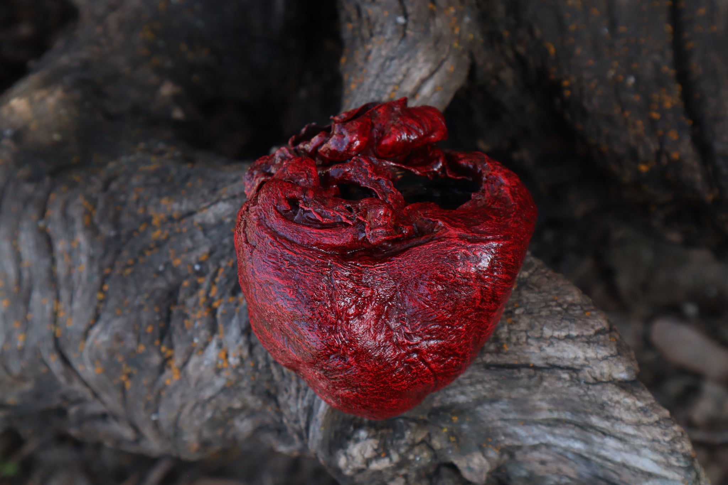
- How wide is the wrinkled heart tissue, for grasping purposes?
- About 10.5 centimetres.
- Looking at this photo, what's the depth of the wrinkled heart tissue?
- Looks like 23.0 centimetres.
